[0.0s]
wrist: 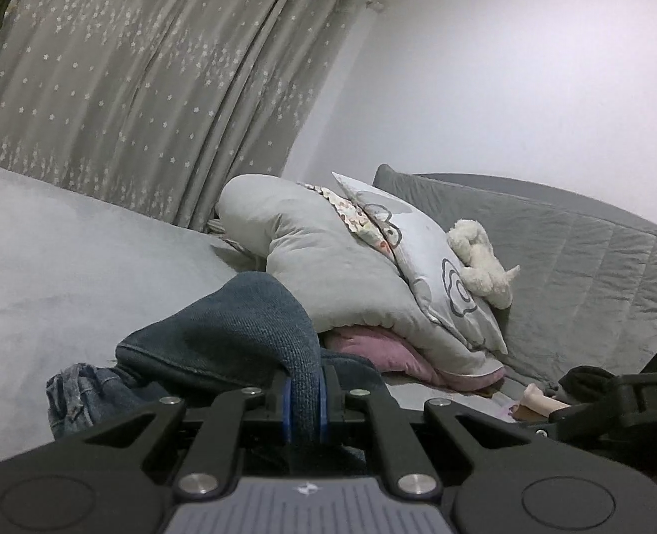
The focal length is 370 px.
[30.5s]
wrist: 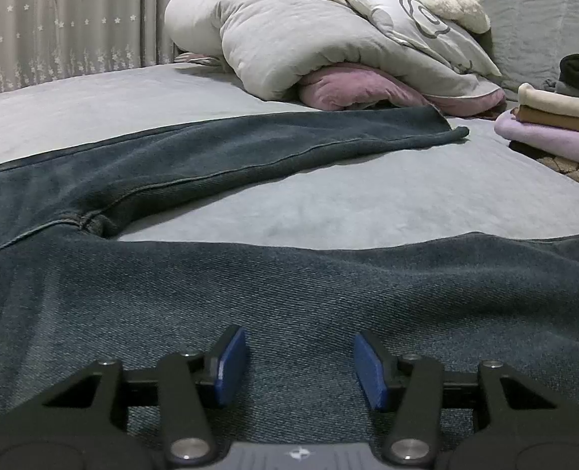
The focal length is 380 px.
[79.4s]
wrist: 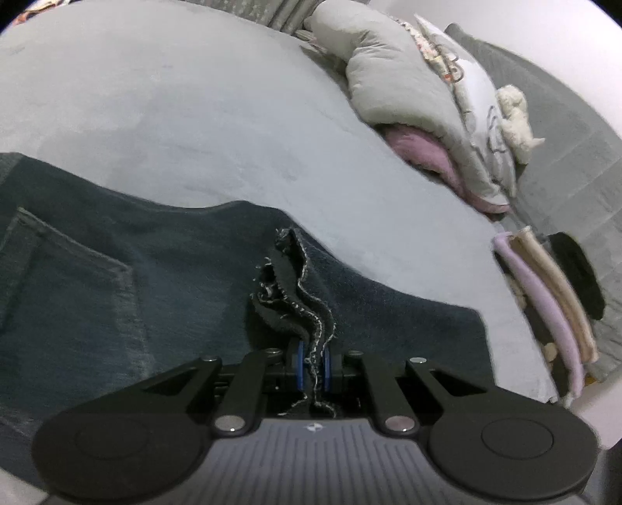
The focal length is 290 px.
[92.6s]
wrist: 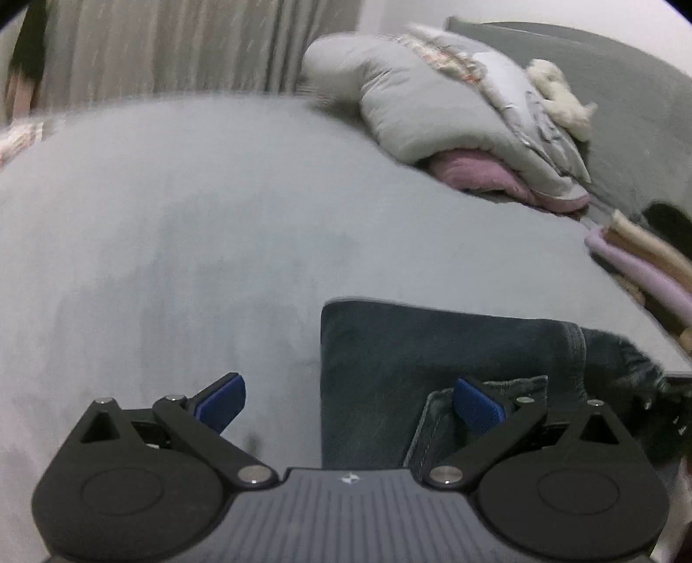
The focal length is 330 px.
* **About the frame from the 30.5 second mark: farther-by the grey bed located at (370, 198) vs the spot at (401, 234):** 54 millimetres.
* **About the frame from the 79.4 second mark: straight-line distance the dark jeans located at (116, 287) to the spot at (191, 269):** 49 millimetres.
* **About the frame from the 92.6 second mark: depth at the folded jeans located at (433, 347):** 170 millimetres.
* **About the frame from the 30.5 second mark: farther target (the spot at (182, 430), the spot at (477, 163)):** The spot at (477, 163).
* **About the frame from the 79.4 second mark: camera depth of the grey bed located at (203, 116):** 304 millimetres.
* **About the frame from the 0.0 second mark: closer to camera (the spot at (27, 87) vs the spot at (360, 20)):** The spot at (27, 87).
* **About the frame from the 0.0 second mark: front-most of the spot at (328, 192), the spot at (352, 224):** The spot at (352, 224).
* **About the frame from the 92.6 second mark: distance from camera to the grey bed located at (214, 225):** 334 millimetres.
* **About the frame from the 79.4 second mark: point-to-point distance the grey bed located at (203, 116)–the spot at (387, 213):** 283 millimetres.
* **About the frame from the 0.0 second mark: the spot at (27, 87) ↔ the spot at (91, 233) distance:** 1778 millimetres.
